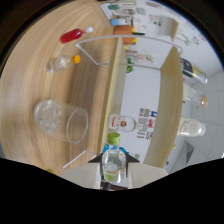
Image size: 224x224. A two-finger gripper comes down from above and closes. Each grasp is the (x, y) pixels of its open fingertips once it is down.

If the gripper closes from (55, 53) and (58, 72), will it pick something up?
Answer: No

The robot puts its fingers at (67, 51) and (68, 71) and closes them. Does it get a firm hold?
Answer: Yes

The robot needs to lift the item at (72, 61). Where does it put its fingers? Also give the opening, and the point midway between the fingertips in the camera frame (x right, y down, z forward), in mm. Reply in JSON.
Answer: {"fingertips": [[66, 53], [68, 69]], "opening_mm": 40, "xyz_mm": [-97, -112, 147]}

